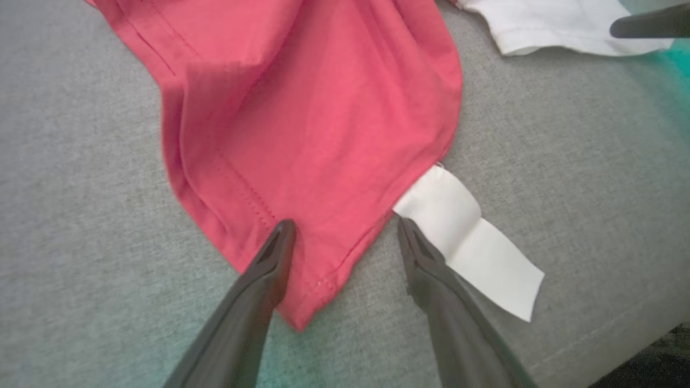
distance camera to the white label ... 10.1 cm
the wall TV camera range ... wall TV not found
